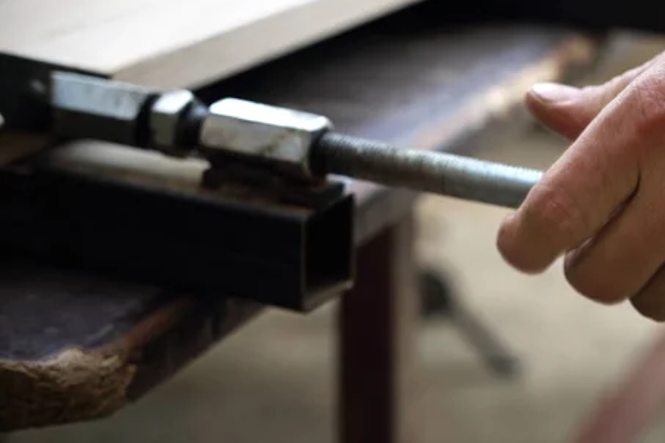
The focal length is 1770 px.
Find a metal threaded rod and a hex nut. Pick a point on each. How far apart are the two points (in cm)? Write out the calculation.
Metal threaded rod: at (423, 170), depth ≈ 53.8 cm
Hex nut: at (263, 135), depth ≈ 53.9 cm
Offset across the image ≈ 5.0 cm
Depth offset = 53.9 - 53.8 = 0.1 cm
Distance = √(offset across the image² + depth offset²) = √(5.0² + 0.1²) = 5.0 cm
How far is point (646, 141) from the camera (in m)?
0.515
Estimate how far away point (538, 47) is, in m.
0.759
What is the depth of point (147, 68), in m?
0.563
